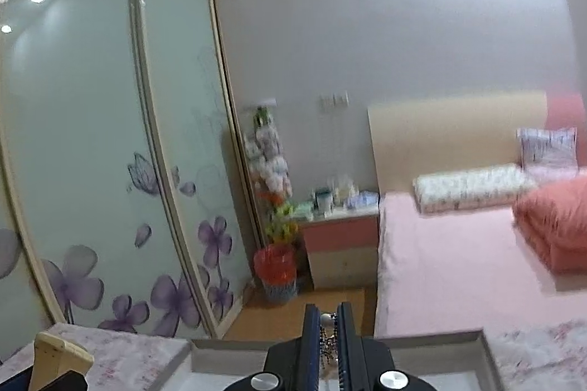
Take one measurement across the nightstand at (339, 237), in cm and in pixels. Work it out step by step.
True size: about 46.6 cm
Edges: (337, 209), (345, 287)
Size in the image = sqrt((345 - 337)^2 + (287 - 209)^2) = 78 px
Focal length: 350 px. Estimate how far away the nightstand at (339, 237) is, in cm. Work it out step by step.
Distance from the camera = focal length * true size / size in the image = 350 * 46.6 / 78 = 209.1 cm
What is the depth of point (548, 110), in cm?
175.7
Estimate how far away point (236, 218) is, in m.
2.121
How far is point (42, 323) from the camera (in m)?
0.722
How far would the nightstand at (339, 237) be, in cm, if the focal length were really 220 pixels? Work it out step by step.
Distance from the camera = focal length * true size / size in the image = 220 * 46.6 / 78 = 131.4 cm
